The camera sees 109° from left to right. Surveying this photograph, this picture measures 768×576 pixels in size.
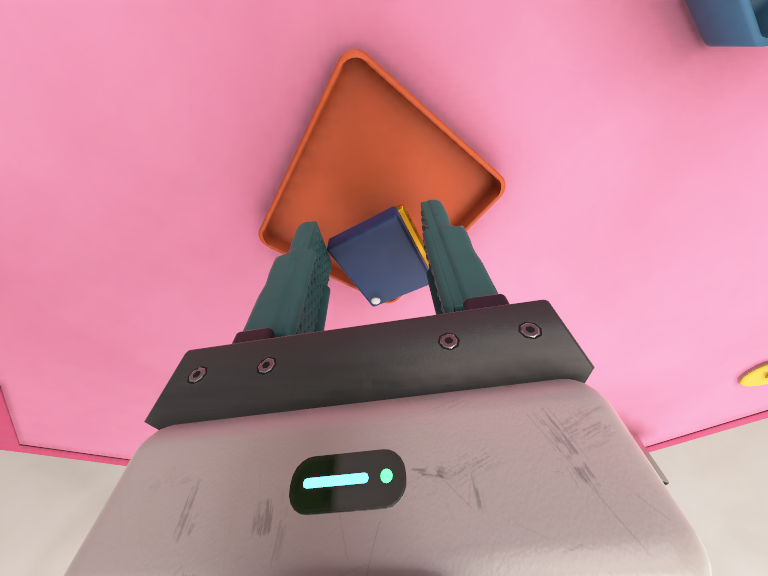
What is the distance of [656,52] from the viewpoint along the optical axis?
0.15 metres

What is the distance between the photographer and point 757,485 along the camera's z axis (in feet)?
3.81

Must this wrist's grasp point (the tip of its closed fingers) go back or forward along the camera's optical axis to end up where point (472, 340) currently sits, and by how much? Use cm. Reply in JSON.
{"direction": "back", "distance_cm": 8.9}

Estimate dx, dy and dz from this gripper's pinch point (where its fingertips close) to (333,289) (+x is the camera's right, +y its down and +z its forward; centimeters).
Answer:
(-4.0, 3.1, 10.2)

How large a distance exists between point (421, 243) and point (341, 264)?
0.05 m

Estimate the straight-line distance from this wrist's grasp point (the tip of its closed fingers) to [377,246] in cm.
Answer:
0.7

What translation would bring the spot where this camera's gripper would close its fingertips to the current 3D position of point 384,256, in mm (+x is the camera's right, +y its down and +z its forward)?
(6, 11, 5)

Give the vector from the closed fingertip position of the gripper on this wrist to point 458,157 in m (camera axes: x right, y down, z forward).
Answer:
(0.054, -0.055, 0.026)

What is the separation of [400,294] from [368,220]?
0.05 meters

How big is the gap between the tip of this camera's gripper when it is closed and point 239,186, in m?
0.11

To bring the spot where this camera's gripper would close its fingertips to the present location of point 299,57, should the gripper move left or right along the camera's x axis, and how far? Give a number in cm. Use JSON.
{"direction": "left", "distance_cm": 3.8}

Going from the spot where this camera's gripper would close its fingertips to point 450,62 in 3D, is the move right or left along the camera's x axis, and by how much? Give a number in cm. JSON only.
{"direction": "right", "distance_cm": 4.2}

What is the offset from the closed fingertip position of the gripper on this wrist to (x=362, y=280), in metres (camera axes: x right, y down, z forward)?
(-0.007, 0.025, 0.017)

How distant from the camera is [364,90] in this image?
152 mm

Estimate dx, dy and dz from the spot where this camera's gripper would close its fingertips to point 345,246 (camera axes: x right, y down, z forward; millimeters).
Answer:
(-15, 7, 0)

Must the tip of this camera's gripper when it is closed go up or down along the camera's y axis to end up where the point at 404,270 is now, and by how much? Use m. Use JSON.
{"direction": "down", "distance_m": 0.019}

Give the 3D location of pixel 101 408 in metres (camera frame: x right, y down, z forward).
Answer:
(-0.391, 0.167, 0.381)

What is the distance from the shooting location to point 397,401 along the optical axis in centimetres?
5.5

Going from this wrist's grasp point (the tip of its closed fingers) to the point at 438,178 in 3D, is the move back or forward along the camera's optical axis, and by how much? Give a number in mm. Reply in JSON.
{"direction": "forward", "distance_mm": 35}

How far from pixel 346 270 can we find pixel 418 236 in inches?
1.83
